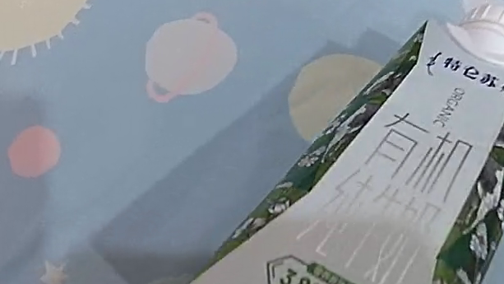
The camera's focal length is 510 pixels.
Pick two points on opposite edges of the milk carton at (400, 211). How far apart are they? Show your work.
Real size: about 4.8 cm
Opposite edges: (310, 147), (485, 272)
Size in the image = sqrt((485 - 310)^2 + (272 - 147)^2) = 215 px
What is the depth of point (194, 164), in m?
0.162
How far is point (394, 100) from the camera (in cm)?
12.5
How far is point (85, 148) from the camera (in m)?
0.155
